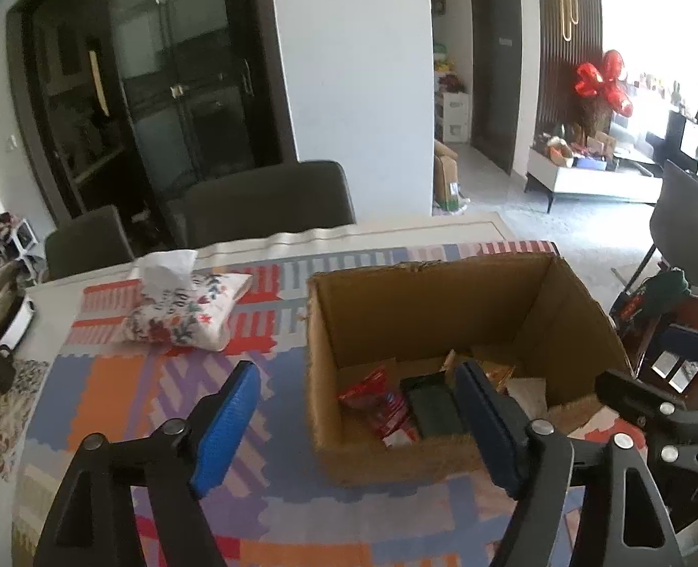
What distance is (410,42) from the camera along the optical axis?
92.5cm

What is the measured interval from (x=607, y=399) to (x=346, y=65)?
4.134 feet

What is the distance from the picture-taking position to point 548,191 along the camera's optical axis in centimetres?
185.1

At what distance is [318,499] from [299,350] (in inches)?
7.43

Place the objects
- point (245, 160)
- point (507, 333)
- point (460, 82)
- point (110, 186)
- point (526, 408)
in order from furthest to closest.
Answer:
point (460, 82) → point (110, 186) → point (245, 160) → point (507, 333) → point (526, 408)

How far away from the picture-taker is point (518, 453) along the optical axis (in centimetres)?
6.4

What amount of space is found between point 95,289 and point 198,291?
374 millimetres

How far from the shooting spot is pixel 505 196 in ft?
6.955

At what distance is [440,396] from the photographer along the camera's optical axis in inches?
10.98

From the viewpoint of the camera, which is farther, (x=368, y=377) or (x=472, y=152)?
(x=472, y=152)

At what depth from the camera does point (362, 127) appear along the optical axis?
3.817ft

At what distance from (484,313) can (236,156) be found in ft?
4.419

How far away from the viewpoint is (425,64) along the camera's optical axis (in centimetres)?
99.1

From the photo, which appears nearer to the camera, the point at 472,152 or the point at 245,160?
the point at 245,160

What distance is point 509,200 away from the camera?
6.800ft

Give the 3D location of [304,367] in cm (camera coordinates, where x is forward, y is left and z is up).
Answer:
(36.6, 5.5, -10.2)

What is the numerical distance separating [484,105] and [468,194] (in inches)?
53.14

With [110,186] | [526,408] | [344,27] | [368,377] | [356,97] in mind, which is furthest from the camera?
[110,186]

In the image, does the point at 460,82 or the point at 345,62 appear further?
the point at 460,82

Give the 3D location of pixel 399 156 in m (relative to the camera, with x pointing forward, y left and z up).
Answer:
(1.261, -0.218, 0.554)

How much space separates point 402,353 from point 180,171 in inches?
57.39

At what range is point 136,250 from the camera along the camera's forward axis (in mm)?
1830

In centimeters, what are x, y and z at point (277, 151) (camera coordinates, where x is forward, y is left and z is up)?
(128.1, 32.6, 59.3)
